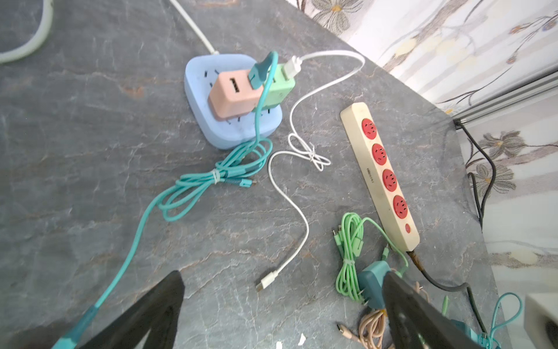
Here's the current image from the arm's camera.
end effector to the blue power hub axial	14.0cm
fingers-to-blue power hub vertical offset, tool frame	Up by 3.3cm
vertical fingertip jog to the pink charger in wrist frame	Up by 6.9cm
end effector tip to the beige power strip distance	28.2cm
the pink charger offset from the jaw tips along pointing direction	11.3cm
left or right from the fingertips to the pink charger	Left
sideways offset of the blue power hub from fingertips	Left by 5.3cm
